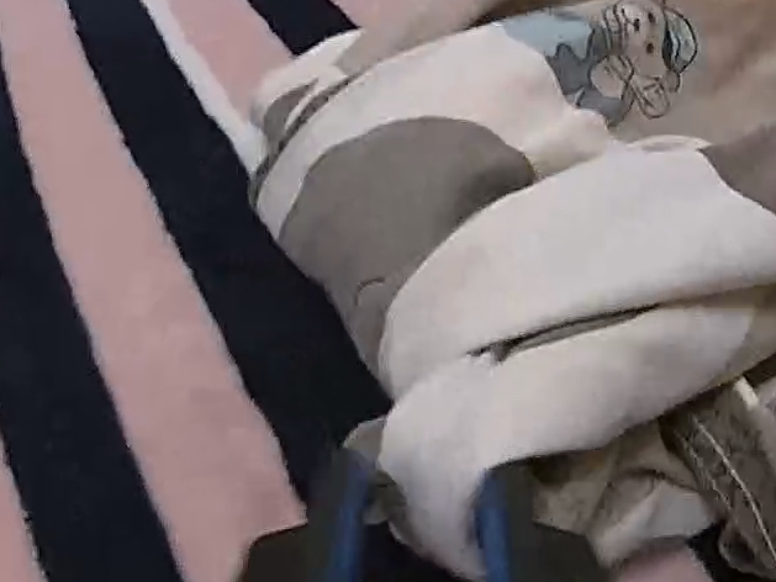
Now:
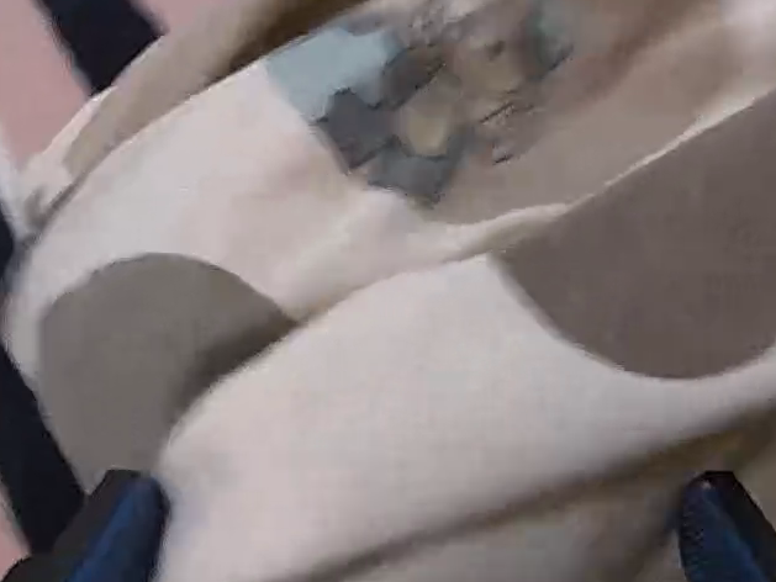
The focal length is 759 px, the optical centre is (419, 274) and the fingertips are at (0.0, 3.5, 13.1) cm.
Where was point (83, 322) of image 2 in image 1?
[367, 159]
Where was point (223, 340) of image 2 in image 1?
[488, 176]
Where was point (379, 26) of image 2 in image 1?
[575, 17]
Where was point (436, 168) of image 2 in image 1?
[617, 108]
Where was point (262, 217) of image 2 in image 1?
[511, 108]
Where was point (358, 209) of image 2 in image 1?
[574, 117]
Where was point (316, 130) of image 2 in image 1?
[547, 63]
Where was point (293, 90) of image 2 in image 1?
[526, 39]
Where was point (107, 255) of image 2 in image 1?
[392, 116]
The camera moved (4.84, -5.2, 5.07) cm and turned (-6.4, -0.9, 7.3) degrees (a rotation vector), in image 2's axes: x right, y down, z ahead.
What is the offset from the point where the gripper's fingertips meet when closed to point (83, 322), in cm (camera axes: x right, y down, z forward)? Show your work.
In image 1: (367, 159)
Lens distortion: too large to triangulate
Depth by eye ≈ 13.4 cm
Right of the camera ≈ -6.4 cm
Down from the camera ≈ 0.9 cm
From the fingertips = (right, down, depth) - fingertips = (-6.4, 0.9, 13.4) - (0.0, 3.5, 13.1) = (-6.4, -2.6, 0.3) cm
Between the fingers? no
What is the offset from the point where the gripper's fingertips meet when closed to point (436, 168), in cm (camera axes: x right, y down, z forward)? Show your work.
In image 1: (617, 108)
Lens distortion: small
With the camera's turn undone = (617, 108) rotated by (6.4, 0.9, -7.3) degrees = (608, -10)
Parallax in y = -10 - 168 = -178 px
Pixels from centre = -10 - 274 = -284 px
Depth = (focal length · move down - pixels from centre · move ahead) / parallax = (759 · (-5.2) - (-284) · 5.07) / (-178) = (-3946.8 - (-1439.88)) / (-178) = -2506.92 / (-178) = 14.1 cm
Right of the camera = (x - centre x) · depth / focal length = (436 - 419) · 14.1 / 759 = 0.3 cm
Down from the camera = (y - centre y) · depth / focal length = (168 - 274) · 14.1 / 759 = -2.0 cm
From the fingertips = (right, down, depth) - fingertips = (0.3, -2.0, 14.1) - (0.0, 3.5, 13.1) = (0.3, -5.5, 1.0) cm
Between the fingers? no
